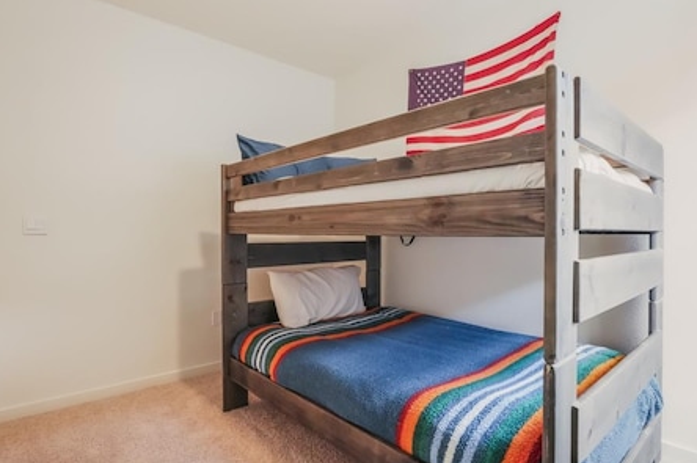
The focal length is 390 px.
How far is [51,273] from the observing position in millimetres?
2169

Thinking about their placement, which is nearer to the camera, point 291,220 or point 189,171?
point 291,220

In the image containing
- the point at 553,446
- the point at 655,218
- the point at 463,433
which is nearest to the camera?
the point at 553,446

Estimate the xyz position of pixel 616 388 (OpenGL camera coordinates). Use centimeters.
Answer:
(80, -47, -120)

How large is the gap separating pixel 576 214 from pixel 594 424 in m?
0.56

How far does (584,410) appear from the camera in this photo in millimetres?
996

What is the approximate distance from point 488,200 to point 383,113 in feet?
7.05

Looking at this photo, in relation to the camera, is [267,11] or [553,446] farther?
[267,11]

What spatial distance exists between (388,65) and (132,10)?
5.78 feet

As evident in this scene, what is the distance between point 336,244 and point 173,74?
1591 mm

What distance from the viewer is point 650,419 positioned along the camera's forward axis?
158 cm

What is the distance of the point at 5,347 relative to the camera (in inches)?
79.9

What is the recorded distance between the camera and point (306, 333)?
2082 mm

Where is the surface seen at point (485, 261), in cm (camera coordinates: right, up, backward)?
(82, -18, -240)

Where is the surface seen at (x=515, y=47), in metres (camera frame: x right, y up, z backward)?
(0.92, 1.02, -2.20)

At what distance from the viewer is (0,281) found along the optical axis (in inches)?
79.5

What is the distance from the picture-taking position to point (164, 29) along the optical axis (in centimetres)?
255

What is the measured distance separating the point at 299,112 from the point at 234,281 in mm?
1679

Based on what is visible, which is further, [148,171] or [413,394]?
[148,171]

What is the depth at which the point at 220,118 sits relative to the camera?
2.81 metres

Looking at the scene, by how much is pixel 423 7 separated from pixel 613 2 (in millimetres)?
993

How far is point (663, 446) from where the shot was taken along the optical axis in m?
1.84

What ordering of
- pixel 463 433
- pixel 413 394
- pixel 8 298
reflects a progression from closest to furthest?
pixel 463 433
pixel 413 394
pixel 8 298
